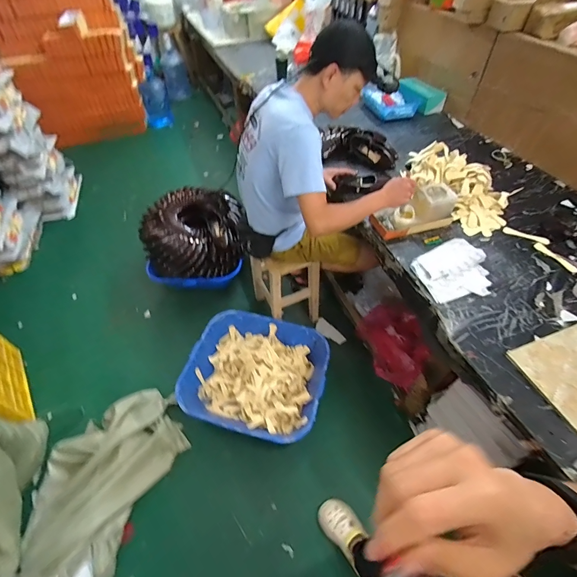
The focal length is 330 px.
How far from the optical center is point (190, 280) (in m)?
1.80

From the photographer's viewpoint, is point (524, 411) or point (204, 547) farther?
point (204, 547)

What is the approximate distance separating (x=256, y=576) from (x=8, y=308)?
1.93 meters

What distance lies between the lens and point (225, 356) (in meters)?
1.54

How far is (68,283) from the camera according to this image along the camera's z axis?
207.0cm

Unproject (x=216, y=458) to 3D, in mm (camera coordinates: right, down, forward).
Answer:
(-302, 712, 1390)

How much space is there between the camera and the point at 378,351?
1.48 meters

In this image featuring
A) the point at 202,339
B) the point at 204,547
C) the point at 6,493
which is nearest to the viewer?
the point at 6,493

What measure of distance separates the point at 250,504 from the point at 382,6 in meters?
2.80

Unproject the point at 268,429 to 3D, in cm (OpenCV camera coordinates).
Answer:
(-7.9, 56.5, 133.8)

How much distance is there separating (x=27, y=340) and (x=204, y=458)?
1.17 meters

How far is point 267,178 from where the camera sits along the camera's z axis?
109.3 centimetres

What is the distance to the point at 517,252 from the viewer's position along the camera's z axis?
3.753 ft

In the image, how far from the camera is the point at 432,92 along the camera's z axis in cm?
183.9

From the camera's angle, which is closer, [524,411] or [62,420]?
[524,411]

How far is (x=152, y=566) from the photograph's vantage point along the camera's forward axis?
1.17 meters

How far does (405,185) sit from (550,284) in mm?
543

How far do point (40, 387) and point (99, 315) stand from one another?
1.438 ft

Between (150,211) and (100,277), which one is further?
(100,277)

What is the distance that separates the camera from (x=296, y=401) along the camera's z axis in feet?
4.67

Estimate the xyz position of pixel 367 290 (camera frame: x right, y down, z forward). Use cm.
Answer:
(41.0, 1.0, 173.1)

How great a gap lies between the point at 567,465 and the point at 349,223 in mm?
776

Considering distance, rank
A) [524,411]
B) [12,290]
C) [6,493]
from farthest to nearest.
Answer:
[12,290]
[6,493]
[524,411]
